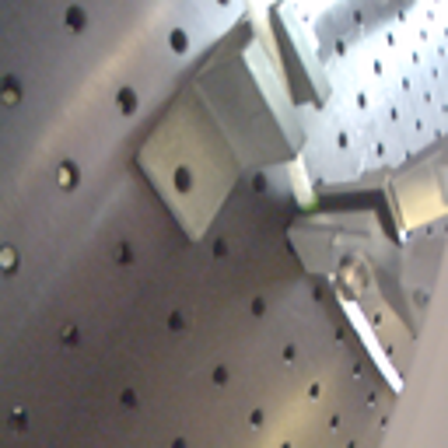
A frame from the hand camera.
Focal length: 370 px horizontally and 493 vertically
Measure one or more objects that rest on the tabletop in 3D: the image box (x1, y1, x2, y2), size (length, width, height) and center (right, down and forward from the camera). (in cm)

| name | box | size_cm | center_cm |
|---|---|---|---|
| metal angle bracket | [136, 21, 304, 242] | [5.1, 3.0, 2.9] | [0.3, -2.3, 11.2] |

